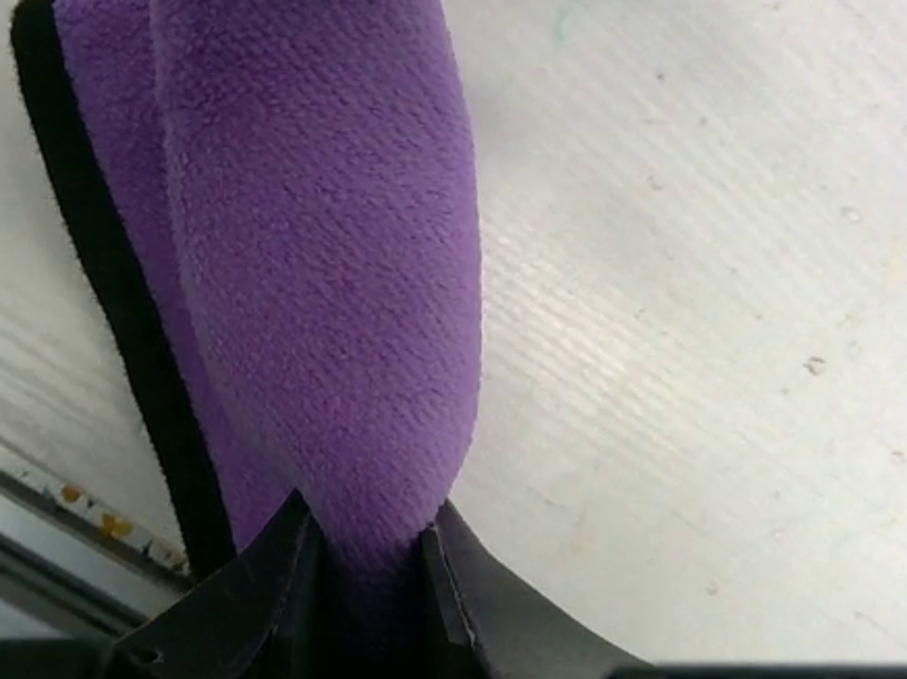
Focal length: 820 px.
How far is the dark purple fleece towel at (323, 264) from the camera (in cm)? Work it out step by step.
Real size ≈ 4.7 cm
Edges: (182, 282), (479, 246)
Size in the image = √((479 − 182)² + (282 − 246)²) = 299 px
Depth = focal length × real size ÷ size in the image = 820 × 4.7 ÷ 299 = 12.9 cm
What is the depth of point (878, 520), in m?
0.195
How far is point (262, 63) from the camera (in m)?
0.120
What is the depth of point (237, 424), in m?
0.130
